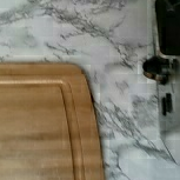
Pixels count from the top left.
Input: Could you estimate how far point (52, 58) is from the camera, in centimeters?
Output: 36.5
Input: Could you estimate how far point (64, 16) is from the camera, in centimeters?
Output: 37.6
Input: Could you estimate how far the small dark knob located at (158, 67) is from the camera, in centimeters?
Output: 30.1
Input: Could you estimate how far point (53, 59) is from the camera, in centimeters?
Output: 36.5
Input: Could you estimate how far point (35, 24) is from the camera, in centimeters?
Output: 37.3
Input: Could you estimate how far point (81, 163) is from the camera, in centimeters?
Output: 32.7
